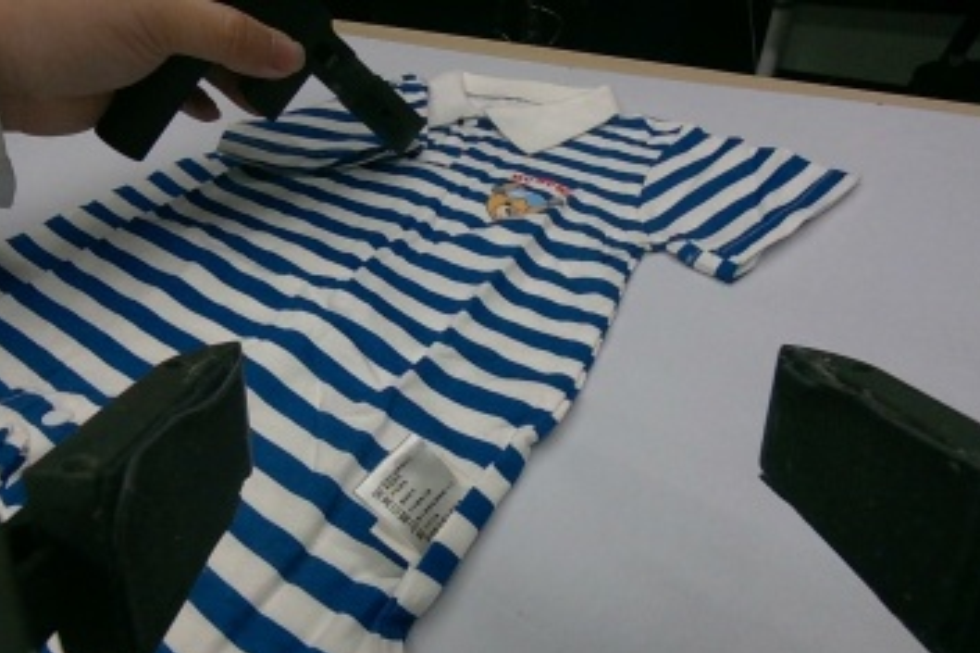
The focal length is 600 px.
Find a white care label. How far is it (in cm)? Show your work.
Location: (409, 493)
Edge pixels: (386, 462), (442, 524)
Apparent size = sqrt((442 - 386)**2 + (524 - 462)**2) = 84 px
True size ~ 2.3 cm
Distance = focal length * true size / apparent size = 600 * 2.3 / 84 = 16.4 cm
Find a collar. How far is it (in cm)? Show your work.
Location: (539, 112)
Edge pixels: (429, 105), (600, 122)
Apparent size = sqrt((600 - 429)**2 + (122 - 105)**2) = 172 px
True size ~ 11.0 cm
Distance = focal length * true size / apparent size = 600 * 11.0 / 172 = 38.4 cm
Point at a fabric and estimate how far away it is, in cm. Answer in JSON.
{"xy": [415, 276], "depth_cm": 25.8}
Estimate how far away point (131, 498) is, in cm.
6.1
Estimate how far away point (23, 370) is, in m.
0.228
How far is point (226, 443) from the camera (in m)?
0.083
